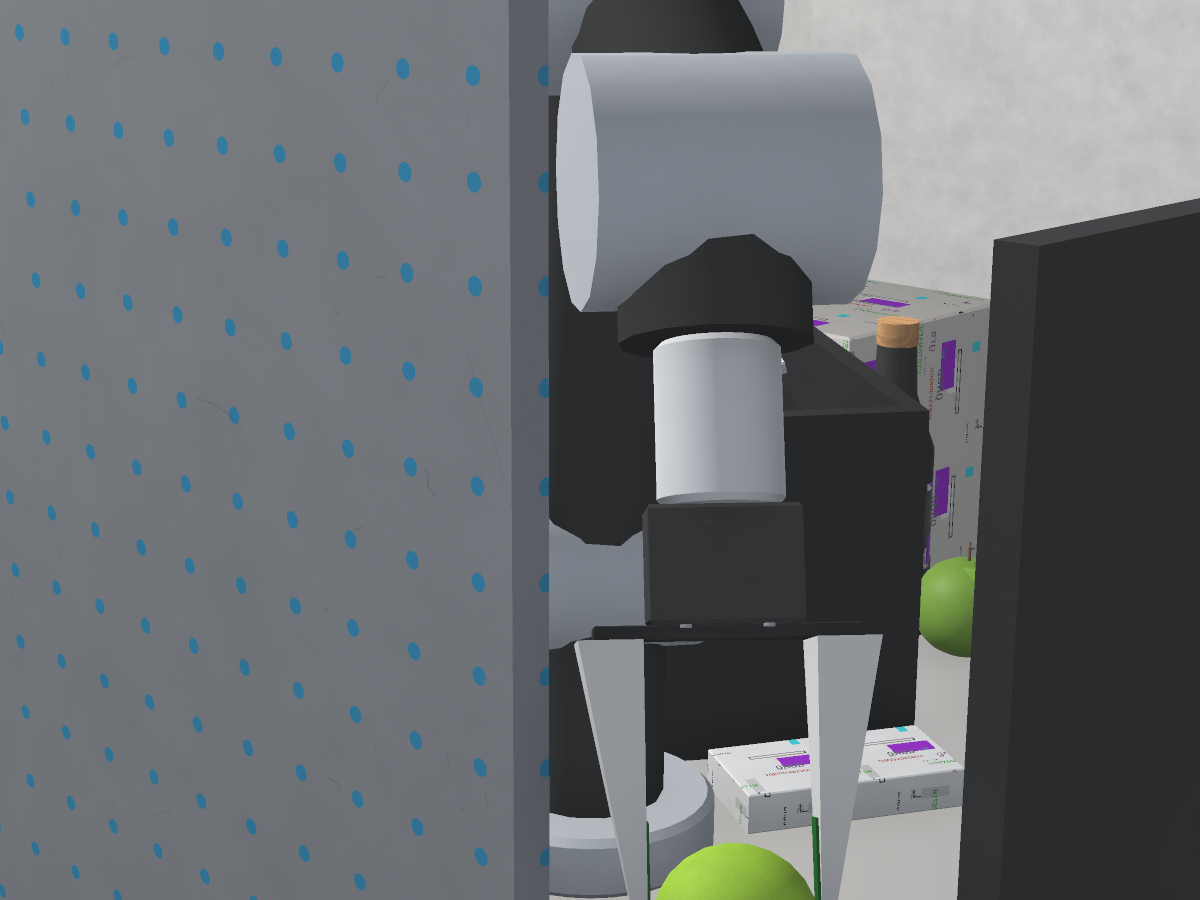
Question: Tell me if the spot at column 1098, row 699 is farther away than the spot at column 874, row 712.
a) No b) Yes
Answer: a) No

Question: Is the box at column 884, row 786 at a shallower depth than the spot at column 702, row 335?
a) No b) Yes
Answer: a) No

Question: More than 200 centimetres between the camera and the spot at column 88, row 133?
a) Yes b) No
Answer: b) No

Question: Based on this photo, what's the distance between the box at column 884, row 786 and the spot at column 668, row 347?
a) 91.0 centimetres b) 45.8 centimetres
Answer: b) 45.8 centimetres

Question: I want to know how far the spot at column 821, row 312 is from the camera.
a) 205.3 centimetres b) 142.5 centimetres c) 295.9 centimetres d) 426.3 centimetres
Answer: c) 295.9 centimetres

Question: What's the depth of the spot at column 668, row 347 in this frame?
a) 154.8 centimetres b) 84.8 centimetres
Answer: b) 84.8 centimetres

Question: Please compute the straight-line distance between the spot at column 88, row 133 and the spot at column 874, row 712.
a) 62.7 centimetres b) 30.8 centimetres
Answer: a) 62.7 centimetres

